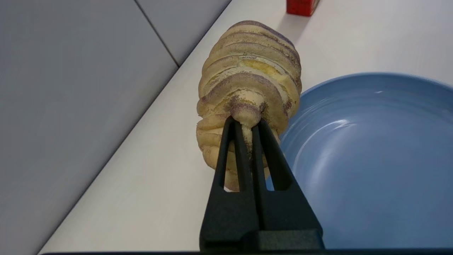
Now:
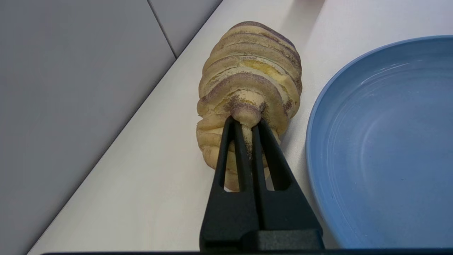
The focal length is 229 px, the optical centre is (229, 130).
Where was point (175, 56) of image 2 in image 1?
[178, 65]
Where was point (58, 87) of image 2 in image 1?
[87, 101]
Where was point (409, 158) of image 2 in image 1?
[342, 170]
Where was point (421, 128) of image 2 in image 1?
[358, 147]
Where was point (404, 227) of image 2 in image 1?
[324, 220]
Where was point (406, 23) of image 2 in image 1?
[377, 46]
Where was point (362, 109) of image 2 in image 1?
[317, 127]
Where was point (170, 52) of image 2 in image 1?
[171, 61]
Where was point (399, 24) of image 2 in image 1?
[371, 47]
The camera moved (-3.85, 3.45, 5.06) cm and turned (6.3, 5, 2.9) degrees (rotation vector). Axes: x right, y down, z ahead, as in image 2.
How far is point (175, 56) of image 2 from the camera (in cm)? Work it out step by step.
In image 1: (178, 65)
Lens distortion: small
Corrected for the turn = (178, 65) rotated by (-6.3, -5, -2.9) degrees = (155, 93)
Parallax in y = 93 - 56 = 37 px
Pixels from centre = 93 - 130 = -37 px
Depth = (focal length · move down - pixels from centre · move ahead) / parallax = (229 · 3.45 - (-37) · 5.06) / 37 = (790.05 - (-187.22)) / 37 = 977.27 / 37 = 26.4 cm
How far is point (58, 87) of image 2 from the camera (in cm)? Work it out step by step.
In image 1: (87, 101)
Lens distortion: small
Corrected for the turn = (87, 101) rotated by (-6.3, -5, -2.9) degrees = (58, 133)
Parallax in y = 133 - 87 = 46 px
Pixels from centre = 133 - 130 = 3 px
Depth = (focal length · move down - pixels from centre · move ahead) / parallax = (229 · 3.45 - 3 · 5.06) / 46 = (790.05 - 15.18) / 46 = 774.87 / 46 = 16.8 cm
